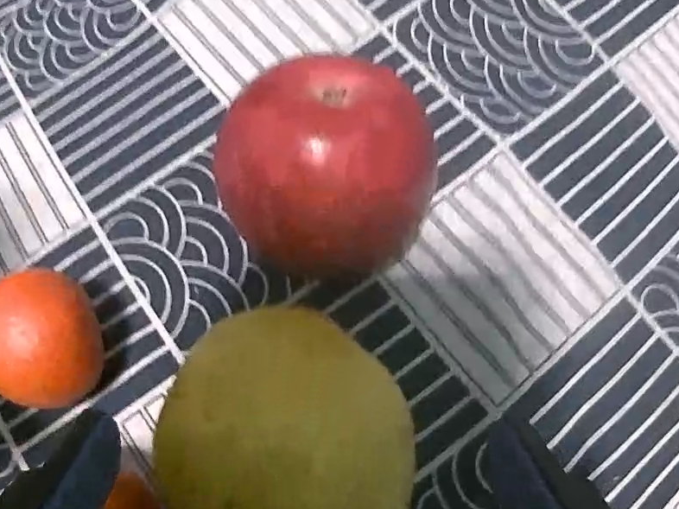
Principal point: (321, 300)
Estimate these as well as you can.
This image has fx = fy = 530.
<question>Give the 3D coordinates of the apple relative to the camera origin, in meters, with the axis convention x right, y down, z forward.</question>
<answer>(0.006, -0.031, 0.137)</answer>
<question>Output the position of the pear relative to the camera: x, y, z in meters, axes x right, y down, z forward.</question>
<answer>(-0.003, 0.038, 0.110)</answer>
